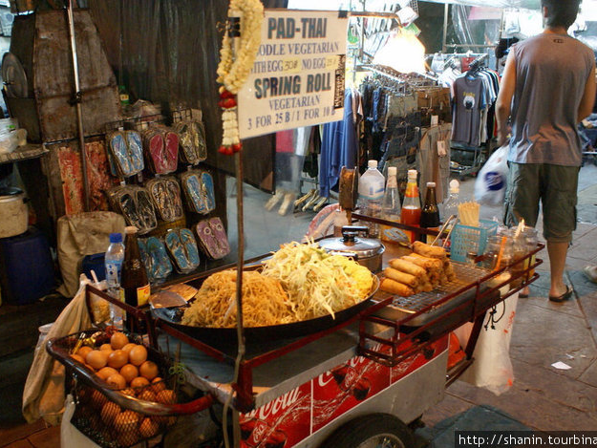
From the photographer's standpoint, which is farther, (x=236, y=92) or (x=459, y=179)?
(x=459, y=179)

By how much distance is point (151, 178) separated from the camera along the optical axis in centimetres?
513

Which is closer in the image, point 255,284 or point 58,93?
point 255,284

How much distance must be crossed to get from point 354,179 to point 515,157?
238 cm

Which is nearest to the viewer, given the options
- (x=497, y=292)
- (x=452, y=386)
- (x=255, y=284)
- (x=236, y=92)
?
(x=236, y=92)

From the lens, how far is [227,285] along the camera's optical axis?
73.0 inches

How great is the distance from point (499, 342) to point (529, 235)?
2.25ft

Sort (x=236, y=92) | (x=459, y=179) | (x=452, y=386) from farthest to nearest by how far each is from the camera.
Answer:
(x=459, y=179), (x=452, y=386), (x=236, y=92)

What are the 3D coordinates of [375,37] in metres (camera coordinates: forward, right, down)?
(8.02, 1.15, -2.78)

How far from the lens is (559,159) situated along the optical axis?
176 inches

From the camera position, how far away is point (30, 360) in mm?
4087

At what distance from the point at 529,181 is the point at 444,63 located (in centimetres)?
544

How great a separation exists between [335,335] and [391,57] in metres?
2.96

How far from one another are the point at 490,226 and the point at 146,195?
3279 millimetres

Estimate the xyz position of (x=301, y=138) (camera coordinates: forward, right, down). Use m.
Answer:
(6.18, 0.03, -0.99)

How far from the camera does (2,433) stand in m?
3.32

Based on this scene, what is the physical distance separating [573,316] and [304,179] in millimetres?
4330

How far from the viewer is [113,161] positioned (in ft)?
15.4

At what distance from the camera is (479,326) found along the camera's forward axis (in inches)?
113

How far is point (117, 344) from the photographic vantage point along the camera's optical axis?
184 centimetres

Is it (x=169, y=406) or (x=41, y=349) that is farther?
(x=41, y=349)

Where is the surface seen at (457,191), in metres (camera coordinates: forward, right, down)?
(2.99, 0.88, -0.18)

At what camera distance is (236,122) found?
145 centimetres
